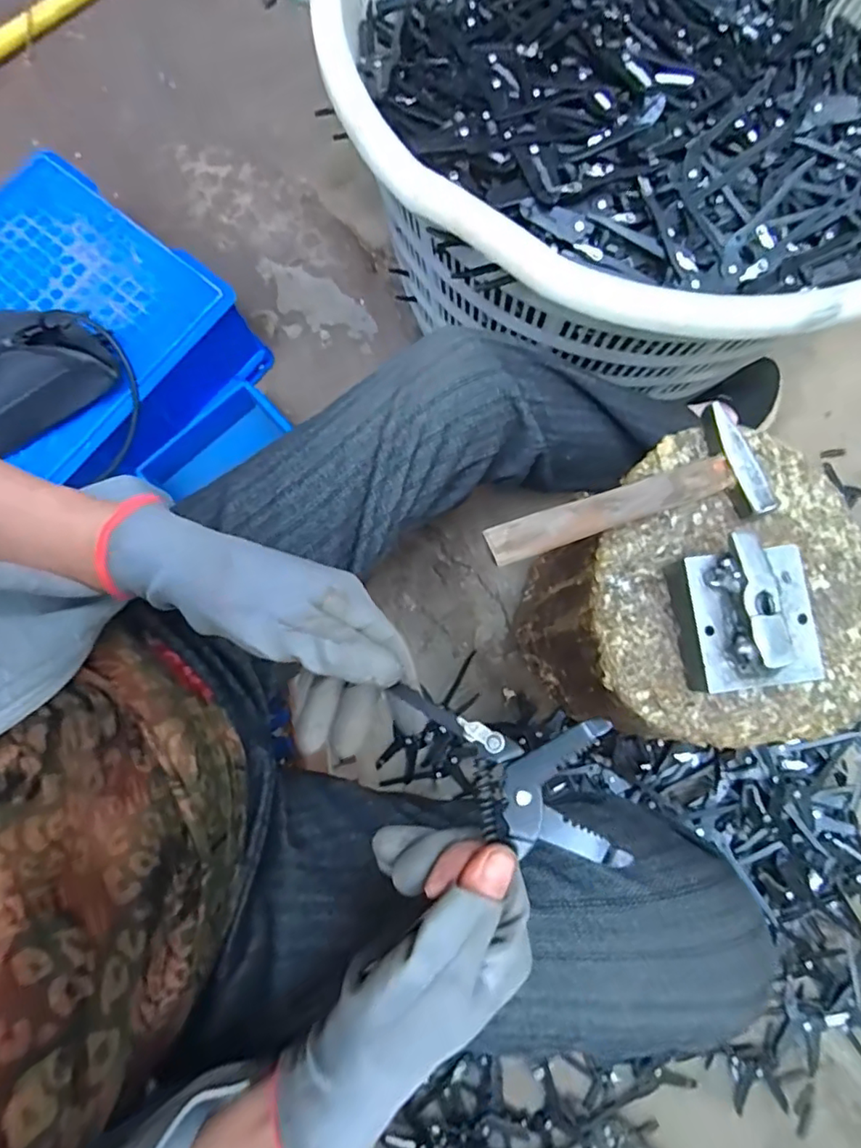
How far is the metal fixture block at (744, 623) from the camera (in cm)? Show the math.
Edges: (734, 532), (765, 687)
True size: about 10.8 cm
Size in the image = sqrt((765 - 734)^2 + (687 - 532)^2) = 158 px
Focal length: about 570 px
Distance = focal length * true size / size in the image = 570 * 10.8 / 158 = 39.0 cm
